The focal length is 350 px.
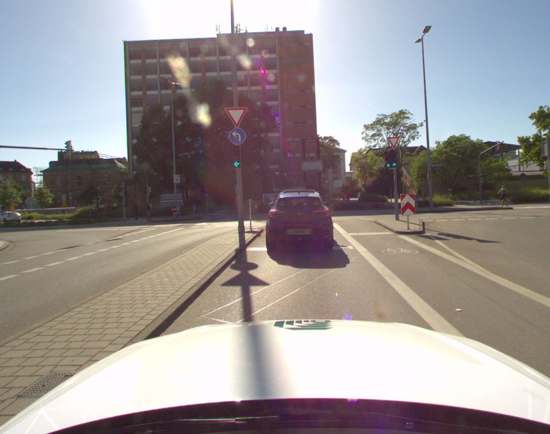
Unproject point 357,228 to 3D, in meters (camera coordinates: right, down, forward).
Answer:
(3.29, 0.45, 13.64)

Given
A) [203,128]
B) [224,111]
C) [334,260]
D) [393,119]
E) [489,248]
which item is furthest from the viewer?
[393,119]

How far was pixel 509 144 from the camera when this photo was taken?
2614 inches

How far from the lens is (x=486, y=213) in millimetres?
17901

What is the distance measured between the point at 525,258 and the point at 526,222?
7285mm

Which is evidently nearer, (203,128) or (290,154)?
(203,128)

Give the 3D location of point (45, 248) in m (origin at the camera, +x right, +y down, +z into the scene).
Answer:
(-8.18, 1.08, 13.14)

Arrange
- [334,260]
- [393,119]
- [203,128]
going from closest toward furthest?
[334,260] → [203,128] → [393,119]

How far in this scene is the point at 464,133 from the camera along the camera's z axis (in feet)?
142

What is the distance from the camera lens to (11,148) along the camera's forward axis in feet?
74.0

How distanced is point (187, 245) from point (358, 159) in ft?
230

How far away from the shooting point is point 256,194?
191 ft

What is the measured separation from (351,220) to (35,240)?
593 inches

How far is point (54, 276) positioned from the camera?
741cm

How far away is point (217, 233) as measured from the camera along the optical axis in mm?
14294

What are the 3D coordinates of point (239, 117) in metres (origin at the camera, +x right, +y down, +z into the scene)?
(-1.31, -3.64, 12.64)

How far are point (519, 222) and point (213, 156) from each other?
140ft

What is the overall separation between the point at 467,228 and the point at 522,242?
338cm

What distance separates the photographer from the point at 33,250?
1271 cm

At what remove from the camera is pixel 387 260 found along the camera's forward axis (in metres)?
7.38

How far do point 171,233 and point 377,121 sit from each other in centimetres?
5572

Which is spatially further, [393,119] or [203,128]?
[393,119]

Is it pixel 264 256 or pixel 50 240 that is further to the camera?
pixel 50 240
